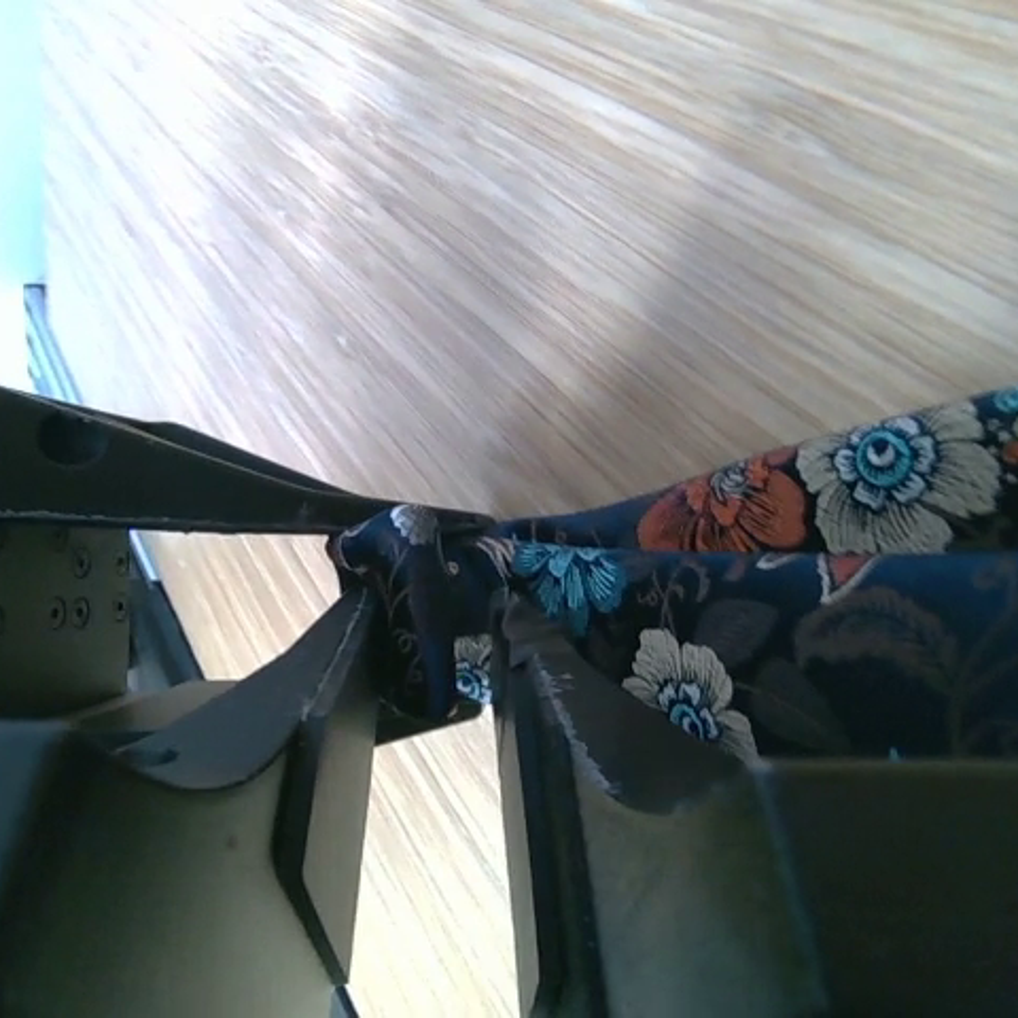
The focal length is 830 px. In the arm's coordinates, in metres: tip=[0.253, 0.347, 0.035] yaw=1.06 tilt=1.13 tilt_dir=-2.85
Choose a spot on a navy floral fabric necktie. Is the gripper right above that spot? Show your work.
Navy floral fabric necktie: at (898, 584)
Where the gripper would land: (532, 589)
Offset right in the picture ≈ 0.076 m
Offset up in the picture ≈ 0.022 m
Picture right, in the arm's axes = (cos(yaw), sin(yaw)) = (cos(1.06), sin(1.06)) = (0.489, 0.872)
Picture up, in the arm's axes = (-sin(yaw), cos(yaw)) = (-0.872, 0.489)
Move = offset right × picture right + offset up × picture up = 0.076 × (0.489, 0.872) + 0.022 × (-0.872, 0.489) = (0.018, 0.077) m
Target = tip + move = (0.253, 0.347) + (0.018, 0.077) = (0.271, 0.424) m
Length of the move = √(0.018² + 0.077²) = 0.079 m
Lined up (within 0.02 m)? 0.079 ≥ 0.02, so no
